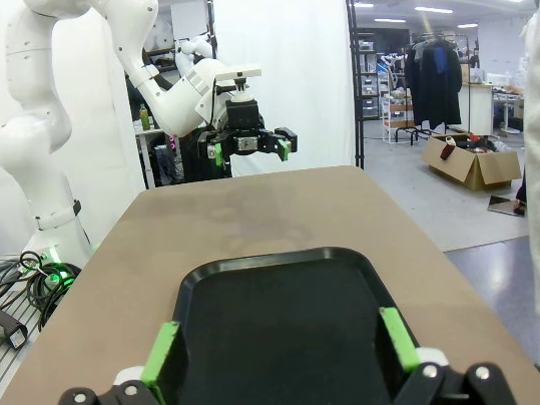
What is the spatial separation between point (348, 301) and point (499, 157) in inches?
127.27

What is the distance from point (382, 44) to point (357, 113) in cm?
398.4

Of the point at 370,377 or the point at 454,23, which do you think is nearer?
the point at 370,377

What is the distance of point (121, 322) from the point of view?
1.416ft

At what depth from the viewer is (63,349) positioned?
38.2cm

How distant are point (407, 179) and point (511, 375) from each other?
3.364 metres

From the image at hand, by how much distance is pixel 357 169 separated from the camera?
2.916ft

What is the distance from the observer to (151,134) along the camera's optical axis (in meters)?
3.018

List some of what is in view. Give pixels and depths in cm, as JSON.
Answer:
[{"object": "tray", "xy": [282, 333], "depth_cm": 38.7}]

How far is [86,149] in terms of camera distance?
1731 millimetres

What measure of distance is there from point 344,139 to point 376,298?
2.094 m

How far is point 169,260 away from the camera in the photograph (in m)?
0.574

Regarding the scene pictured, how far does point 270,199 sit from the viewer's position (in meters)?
0.775

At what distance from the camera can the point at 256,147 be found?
1.824 feet

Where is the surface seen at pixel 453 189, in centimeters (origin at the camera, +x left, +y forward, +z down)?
(-167.7, 306.1, -11.9)

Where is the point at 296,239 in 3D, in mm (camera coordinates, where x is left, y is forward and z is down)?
(-43, 591, 59)

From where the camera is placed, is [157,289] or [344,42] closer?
[157,289]

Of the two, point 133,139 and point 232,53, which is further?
point 232,53
